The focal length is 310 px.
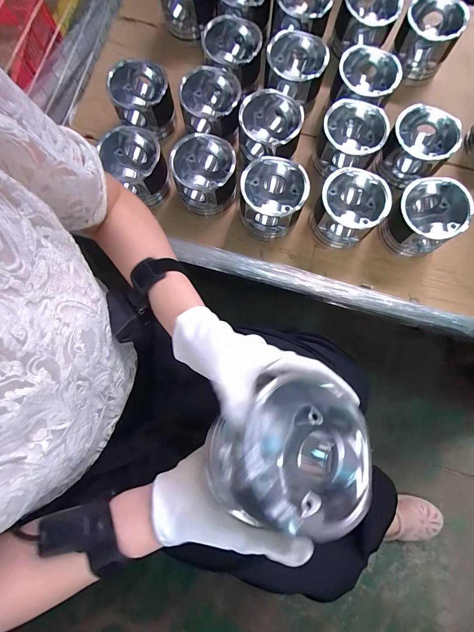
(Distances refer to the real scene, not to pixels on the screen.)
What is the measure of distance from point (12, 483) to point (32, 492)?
0.025 m

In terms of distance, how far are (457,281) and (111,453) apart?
25.86 inches

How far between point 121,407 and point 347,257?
0.469 meters

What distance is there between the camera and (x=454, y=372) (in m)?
0.800

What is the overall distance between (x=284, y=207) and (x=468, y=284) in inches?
14.91

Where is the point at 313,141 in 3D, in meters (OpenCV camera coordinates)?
(0.159, -0.366, 0.640)

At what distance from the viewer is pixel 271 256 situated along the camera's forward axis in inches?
23.62

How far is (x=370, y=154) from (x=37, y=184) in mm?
510

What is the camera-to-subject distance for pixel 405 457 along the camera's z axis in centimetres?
76.6

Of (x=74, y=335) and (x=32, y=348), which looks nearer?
(x=32, y=348)

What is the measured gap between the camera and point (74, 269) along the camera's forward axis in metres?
0.270

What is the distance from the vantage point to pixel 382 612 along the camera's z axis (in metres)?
0.718

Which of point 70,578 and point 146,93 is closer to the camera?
point 70,578

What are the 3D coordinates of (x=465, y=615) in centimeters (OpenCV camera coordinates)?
(53.3, 69.9, 71.4)

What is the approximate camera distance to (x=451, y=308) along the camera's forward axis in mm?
554

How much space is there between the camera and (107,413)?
35.7cm

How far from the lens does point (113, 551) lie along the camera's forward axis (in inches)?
11.04

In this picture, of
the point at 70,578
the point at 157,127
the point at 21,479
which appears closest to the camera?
the point at 21,479

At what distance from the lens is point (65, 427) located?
26.4cm

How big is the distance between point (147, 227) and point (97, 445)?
0.258m

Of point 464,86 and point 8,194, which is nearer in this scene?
point 8,194

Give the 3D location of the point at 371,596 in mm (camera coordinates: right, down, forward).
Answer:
(320, 665, 726)

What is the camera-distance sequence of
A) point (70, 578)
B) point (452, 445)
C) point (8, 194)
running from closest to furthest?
point (8, 194) < point (70, 578) < point (452, 445)
